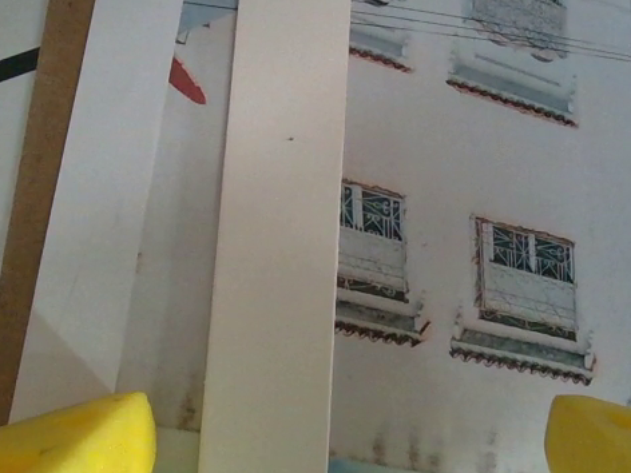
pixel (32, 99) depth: 0.10 meters
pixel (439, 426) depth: 0.11 meters
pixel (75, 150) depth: 0.10 meters
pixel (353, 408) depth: 0.11 meters
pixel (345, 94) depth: 0.12 meters
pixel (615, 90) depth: 0.14 meters
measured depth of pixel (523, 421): 0.12 meters
